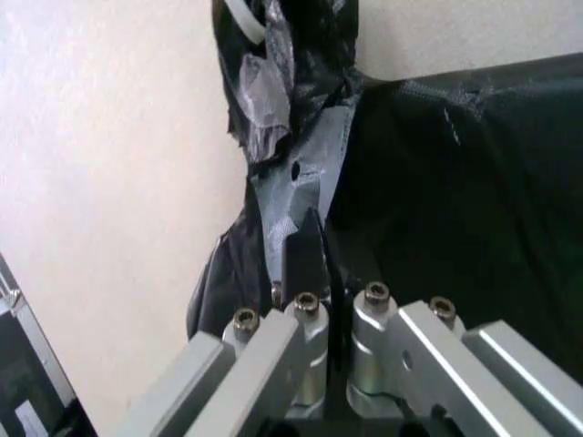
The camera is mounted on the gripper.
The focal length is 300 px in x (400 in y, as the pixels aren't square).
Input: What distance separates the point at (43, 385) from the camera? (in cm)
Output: 80.5cm
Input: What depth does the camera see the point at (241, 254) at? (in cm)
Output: 16.1cm
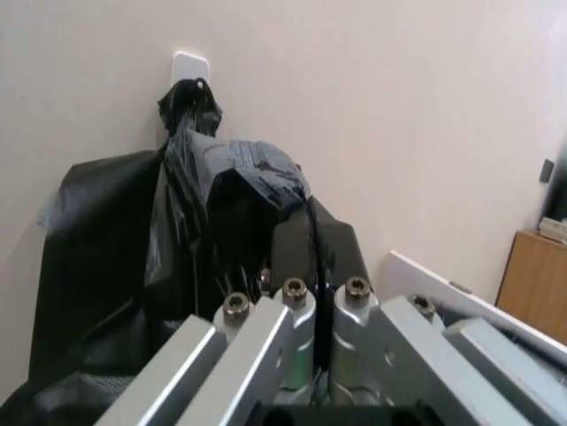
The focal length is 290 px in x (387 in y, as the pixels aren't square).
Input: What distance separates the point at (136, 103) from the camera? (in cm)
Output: 36.2cm
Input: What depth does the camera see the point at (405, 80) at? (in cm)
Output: 67.4cm
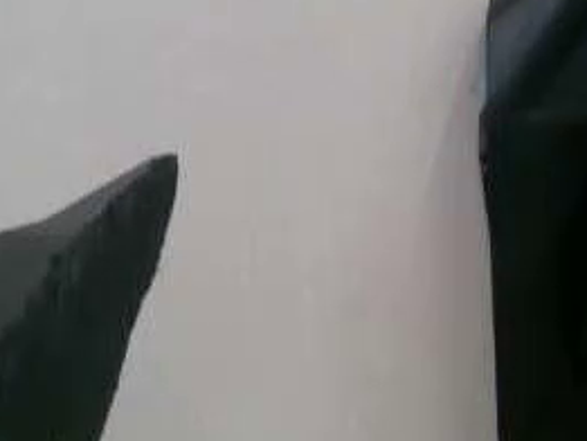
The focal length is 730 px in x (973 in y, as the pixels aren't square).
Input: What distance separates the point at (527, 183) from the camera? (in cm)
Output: 46.7cm
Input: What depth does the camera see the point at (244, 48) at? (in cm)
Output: 51.2cm
